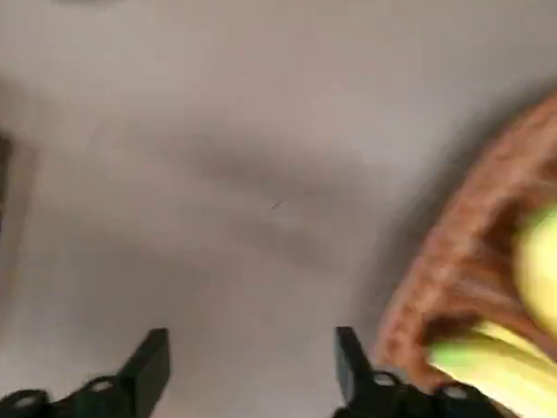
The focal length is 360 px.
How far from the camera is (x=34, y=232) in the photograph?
345 millimetres

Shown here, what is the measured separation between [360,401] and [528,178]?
0.19m

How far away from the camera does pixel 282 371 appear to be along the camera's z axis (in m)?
0.31

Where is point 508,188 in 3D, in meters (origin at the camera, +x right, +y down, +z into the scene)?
(0.137, -0.012, 0.214)

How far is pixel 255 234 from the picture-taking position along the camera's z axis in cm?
29.8

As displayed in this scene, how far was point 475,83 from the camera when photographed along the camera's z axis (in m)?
0.25

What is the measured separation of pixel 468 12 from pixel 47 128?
35.8 cm

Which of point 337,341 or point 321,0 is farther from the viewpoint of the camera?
point 321,0

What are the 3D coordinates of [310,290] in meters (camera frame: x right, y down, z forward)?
(0.026, 0.067, 0.294)

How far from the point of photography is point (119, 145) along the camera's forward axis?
31.4 centimetres

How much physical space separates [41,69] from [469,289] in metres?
0.40

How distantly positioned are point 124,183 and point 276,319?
17.9cm

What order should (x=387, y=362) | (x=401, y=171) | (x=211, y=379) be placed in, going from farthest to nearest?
(x=211, y=379) → (x=401, y=171) → (x=387, y=362)

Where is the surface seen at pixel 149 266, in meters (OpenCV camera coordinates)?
(-0.117, 0.052, 0.323)

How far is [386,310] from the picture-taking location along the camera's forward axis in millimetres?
281

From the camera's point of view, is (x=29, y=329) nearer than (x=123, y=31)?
No

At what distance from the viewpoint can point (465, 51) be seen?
0.25 metres

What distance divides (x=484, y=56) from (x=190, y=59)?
0.718 ft

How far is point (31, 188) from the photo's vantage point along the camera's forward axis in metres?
0.34

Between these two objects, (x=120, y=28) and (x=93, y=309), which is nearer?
(x=120, y=28)

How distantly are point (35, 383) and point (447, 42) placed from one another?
0.48m

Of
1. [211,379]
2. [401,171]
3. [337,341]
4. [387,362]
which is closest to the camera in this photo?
[337,341]

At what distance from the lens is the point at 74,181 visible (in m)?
0.33
